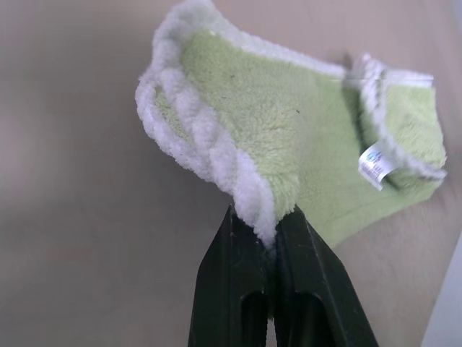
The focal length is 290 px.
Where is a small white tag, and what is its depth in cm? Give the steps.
Location: (375, 164)
Endpoints: (363, 153), (386, 176)
Span in pixels = √((386 - 363)² + (176 - 153)²) = 33 px
True span ≈ 2.2 cm
Depth = focal length × true span / span in pixels = 290 × 2.2 / 33 = 19.3 cm
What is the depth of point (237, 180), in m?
0.071
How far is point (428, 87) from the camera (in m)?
0.230
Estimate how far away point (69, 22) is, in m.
0.112
